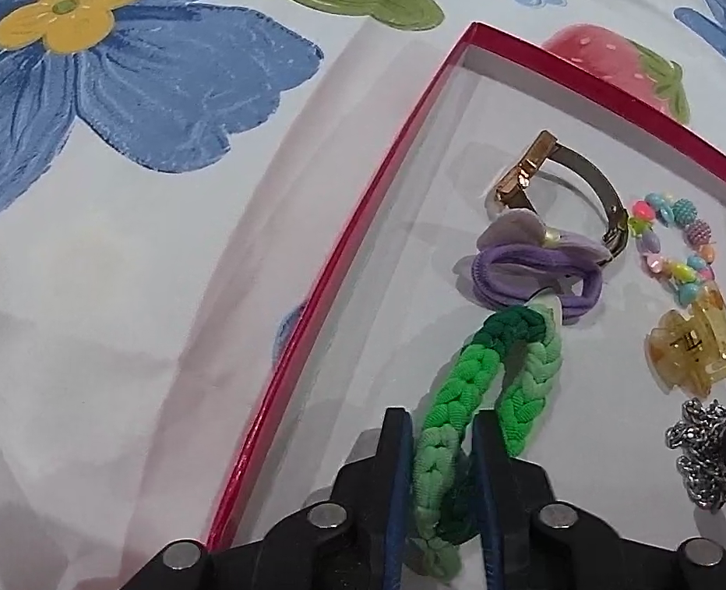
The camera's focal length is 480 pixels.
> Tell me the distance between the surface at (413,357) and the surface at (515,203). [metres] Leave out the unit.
0.075
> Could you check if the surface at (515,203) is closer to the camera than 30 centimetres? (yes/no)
yes
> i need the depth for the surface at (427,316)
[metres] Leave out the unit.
0.150
